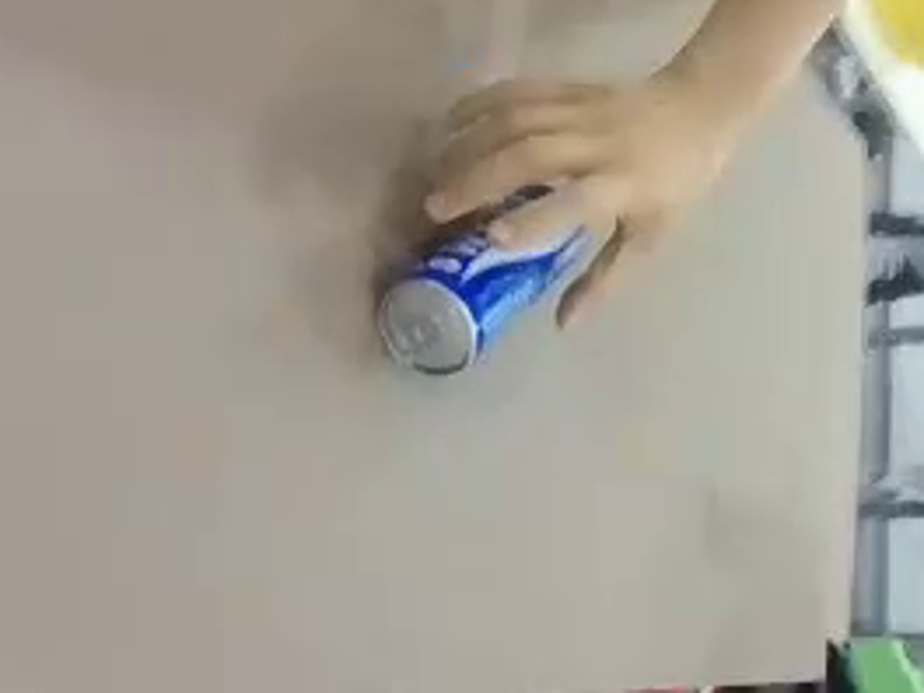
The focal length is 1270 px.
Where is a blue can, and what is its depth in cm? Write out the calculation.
Position in the image: (460, 299)
Edge pixels: (442, 248), (512, 321)
Span in pixels = √((512 - 442)² + (321 - 248)²) = 101 px
Physical span ≈ 4.7 cm
Depth = focal length · physical span / span in pixels = 1270 · 4.7 / 101 = 59.1 cm
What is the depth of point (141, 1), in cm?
46.8
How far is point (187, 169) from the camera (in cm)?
48.7
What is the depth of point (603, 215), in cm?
60.7
